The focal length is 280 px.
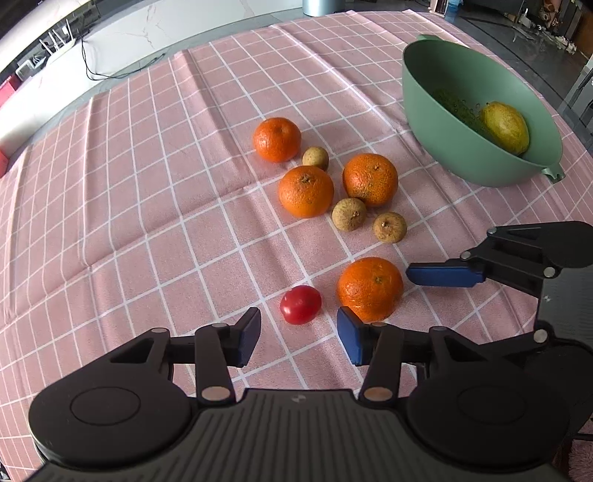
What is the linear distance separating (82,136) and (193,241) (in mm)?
287

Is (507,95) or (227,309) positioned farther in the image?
(507,95)

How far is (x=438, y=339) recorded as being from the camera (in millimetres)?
86

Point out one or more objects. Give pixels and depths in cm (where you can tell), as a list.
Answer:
- small red tomato (300, 304): 18.3 cm
- yellow-green fruit (506, 127): 21.0 cm
- green colander (478, 111)
- longans (315, 158): 22.5 cm

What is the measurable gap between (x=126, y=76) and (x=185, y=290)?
144.9 cm

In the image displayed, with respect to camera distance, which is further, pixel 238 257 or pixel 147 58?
pixel 147 58

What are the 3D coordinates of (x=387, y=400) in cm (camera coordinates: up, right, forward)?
(-3.6, 2.1, 5.5)

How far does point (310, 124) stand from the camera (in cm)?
27.0

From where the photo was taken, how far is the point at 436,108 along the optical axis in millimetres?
179

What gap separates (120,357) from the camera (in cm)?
7.1

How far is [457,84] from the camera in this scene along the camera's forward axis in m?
0.267

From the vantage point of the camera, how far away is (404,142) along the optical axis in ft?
0.846

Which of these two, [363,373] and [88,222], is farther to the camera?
[88,222]

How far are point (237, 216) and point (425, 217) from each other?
166 mm

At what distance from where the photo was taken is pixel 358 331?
108 millimetres

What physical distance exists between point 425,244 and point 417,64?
20.5 centimetres

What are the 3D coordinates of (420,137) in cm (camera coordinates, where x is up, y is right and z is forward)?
(10.5, 11.8, 23.1)

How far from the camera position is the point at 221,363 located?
0.077 metres
